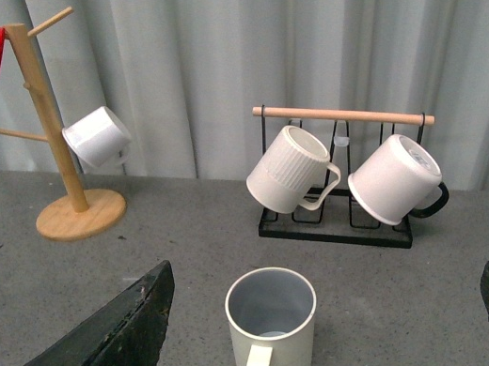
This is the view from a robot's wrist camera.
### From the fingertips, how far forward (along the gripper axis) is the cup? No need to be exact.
8 inches

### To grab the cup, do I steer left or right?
left

